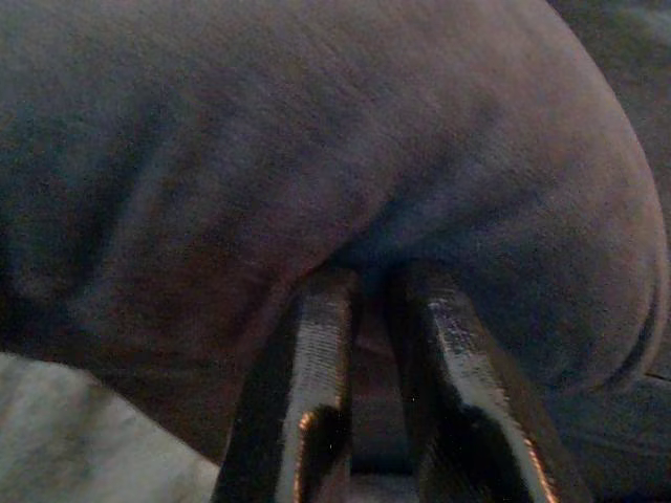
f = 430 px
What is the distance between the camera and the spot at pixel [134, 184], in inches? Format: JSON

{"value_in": 2.9}

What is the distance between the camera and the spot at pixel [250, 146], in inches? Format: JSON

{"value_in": 3.0}

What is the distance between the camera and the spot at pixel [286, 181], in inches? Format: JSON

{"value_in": 3.2}

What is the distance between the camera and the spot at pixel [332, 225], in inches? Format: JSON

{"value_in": 3.5}

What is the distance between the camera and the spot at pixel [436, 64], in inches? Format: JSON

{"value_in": 3.2}

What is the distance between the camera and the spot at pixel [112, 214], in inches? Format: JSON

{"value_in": 3.0}

